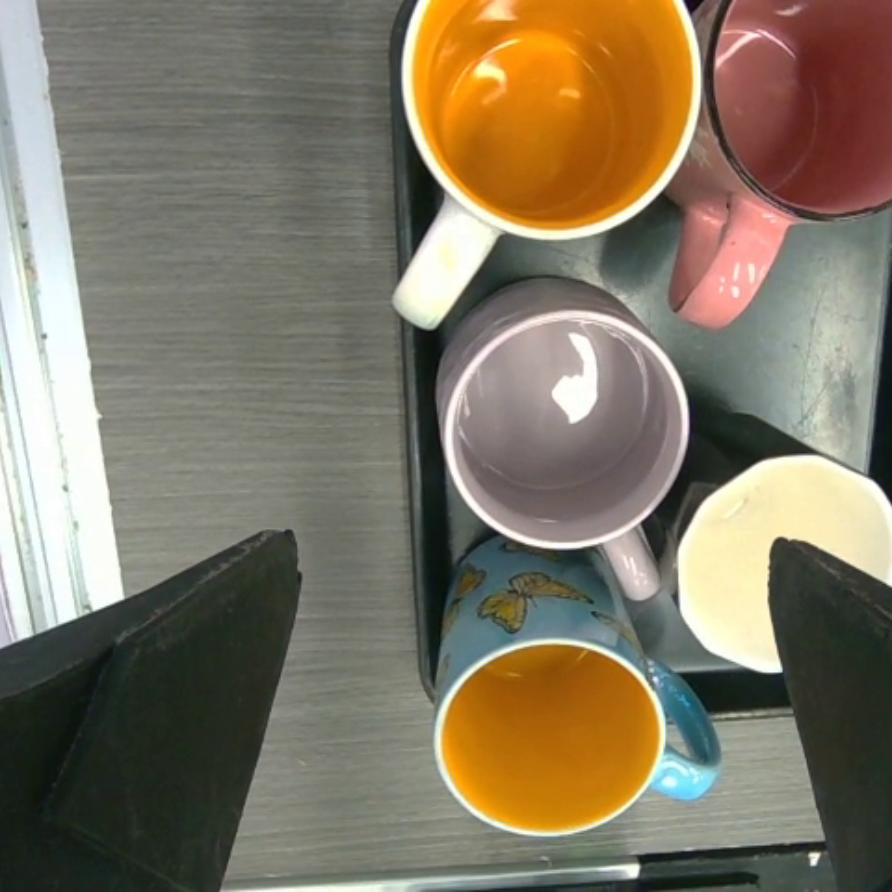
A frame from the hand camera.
1. Relative to my gripper, is the pink cup at (842, 78) on the left or the right?
Hmm, right.
2. Say how far the tool tip is from the blue cup at (558, 705).
The gap is 9.0 inches.
3. distance from camera to the lilac cup at (558, 385)?
Somewhere near 14.8 inches.
4. What's the approach distance from the fingertips to the tray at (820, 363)?
The tray is 7.8 inches ahead.
5. Left/right offset of the tray with respect to the end effector?
It's 5.3 inches to the right.
6. Which side of the fingers is the lilac cup at (558, 385) on, and how far over?
Roughly 0.4 inches to the right for the lilac cup at (558, 385).
7. How far ahead along the tool axis is the pink cup at (842, 78) from the TCP?
Looks like 9.1 inches.
